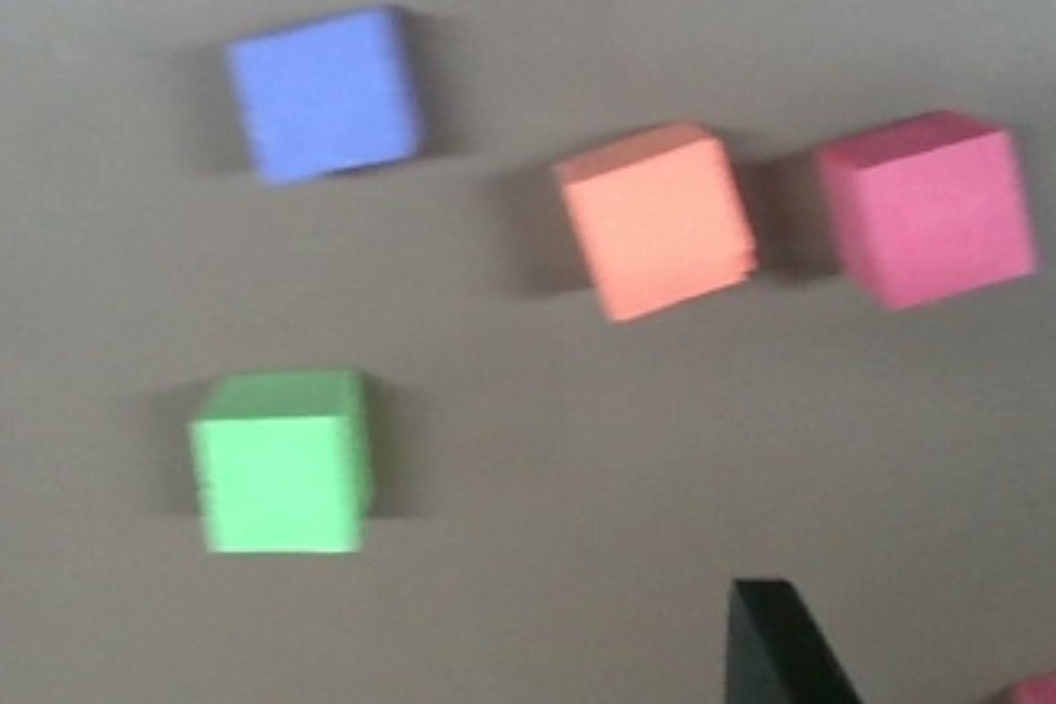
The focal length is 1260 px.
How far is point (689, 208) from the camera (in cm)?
49.2
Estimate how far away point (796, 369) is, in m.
0.567
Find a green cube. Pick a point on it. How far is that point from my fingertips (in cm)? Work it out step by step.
Where the fingertips would meet: at (361, 642), depth: about 16.4 cm
Green cube: at (276, 463), depth: about 51.8 cm
Ahead = object depth - fingertip depth = 51.8 - 16.4 = 35.4 cm
Right of the fingertips: about -5.7 cm
Down from the fingertips: about 6.0 cm
Straight-line distance = sqrt(ahead^2 + right^2 + down^2) = sqrt(35.4^2 + (-5.7)^2 + 6.0^2) = 36.4 cm
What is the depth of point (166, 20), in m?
0.546
